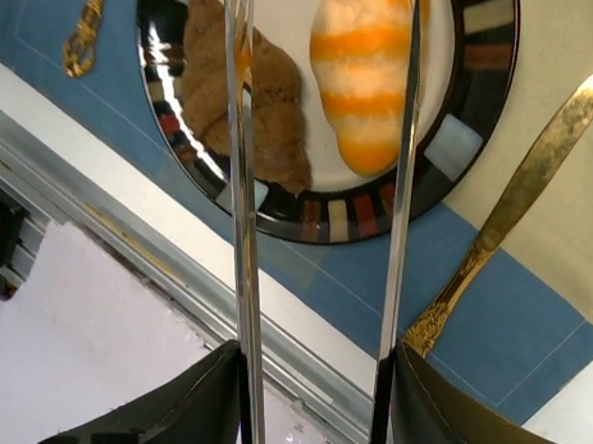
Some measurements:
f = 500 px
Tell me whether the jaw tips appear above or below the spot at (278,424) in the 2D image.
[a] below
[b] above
[b]

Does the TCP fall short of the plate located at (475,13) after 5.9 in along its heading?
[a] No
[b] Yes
[b]

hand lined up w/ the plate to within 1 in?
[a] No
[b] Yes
[a]

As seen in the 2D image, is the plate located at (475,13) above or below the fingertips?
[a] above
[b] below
[a]

